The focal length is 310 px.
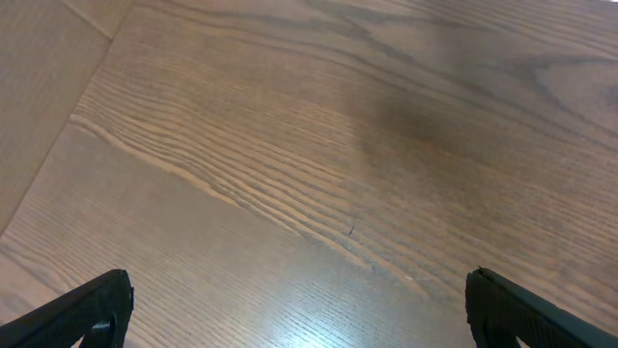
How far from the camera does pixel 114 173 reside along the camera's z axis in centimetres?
40.6

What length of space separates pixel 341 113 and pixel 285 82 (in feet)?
0.270

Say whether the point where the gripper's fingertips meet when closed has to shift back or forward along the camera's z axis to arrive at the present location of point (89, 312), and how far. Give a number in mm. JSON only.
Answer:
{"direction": "back", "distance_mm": 24}

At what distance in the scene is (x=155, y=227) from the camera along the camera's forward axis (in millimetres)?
377

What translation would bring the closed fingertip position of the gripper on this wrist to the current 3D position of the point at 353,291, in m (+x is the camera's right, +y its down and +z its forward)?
(0.044, 0.084, 0.220)

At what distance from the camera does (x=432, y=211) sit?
0.317 meters

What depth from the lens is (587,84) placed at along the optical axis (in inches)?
12.28

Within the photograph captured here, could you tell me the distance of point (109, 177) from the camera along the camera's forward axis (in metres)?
0.407

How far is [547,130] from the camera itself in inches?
12.22

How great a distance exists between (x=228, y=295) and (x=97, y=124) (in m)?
0.302

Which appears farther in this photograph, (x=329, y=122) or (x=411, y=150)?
(x=329, y=122)

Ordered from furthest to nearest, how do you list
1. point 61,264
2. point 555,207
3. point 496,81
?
point 61,264 → point 496,81 → point 555,207

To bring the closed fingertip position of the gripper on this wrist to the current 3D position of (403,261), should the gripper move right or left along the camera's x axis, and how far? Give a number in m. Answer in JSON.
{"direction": "right", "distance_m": 0.093}

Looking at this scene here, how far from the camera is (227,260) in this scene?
1.146ft

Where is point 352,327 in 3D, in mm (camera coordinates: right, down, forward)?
(42, 150, 307)

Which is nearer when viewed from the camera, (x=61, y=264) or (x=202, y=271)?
(x=202, y=271)

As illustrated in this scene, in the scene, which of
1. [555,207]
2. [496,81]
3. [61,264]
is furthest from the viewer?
[61,264]

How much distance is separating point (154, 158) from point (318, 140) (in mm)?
213

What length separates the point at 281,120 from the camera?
0.374 m

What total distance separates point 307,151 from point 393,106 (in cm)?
10.8

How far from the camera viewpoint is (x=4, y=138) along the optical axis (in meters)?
0.390

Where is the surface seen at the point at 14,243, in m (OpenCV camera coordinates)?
(-0.395, 0.091, 0.414)

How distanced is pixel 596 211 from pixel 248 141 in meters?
0.358

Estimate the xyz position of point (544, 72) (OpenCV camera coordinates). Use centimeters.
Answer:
(24.3, -10.6, 32.3)

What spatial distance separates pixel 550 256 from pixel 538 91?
16.6 cm

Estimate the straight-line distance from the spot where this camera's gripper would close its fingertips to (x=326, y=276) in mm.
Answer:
240
